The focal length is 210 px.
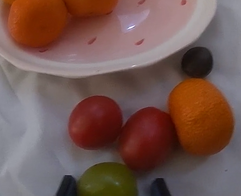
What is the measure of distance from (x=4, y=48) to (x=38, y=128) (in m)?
0.063

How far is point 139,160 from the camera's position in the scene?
0.363ft

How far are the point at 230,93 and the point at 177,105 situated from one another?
54 millimetres

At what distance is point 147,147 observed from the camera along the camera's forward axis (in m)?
0.111

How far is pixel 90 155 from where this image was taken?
0.122m

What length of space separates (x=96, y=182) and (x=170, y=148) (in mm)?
44

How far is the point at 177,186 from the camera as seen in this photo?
0.382ft

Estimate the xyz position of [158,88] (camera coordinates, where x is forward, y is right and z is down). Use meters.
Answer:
(0.143, 0.026, -0.007)

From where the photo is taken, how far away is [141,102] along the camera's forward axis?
140 millimetres

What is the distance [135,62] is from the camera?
0.407 ft

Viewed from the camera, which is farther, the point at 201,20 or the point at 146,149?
the point at 201,20

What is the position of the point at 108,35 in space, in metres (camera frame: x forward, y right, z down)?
(0.162, -0.009, -0.048)

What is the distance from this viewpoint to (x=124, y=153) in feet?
0.374

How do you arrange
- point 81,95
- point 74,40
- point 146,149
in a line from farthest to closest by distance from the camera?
point 74,40 > point 81,95 > point 146,149

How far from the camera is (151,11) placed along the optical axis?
0.169 meters

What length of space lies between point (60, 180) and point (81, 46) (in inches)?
3.83

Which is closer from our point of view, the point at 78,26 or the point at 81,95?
the point at 81,95

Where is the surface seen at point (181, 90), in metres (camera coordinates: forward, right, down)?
(0.118, 0.034, -0.005)

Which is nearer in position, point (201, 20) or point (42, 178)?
point (42, 178)

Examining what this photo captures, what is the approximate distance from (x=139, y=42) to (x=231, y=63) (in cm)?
7.1

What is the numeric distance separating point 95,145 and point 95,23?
0.335 ft

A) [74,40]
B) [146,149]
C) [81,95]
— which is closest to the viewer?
[146,149]

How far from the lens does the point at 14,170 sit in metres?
0.115
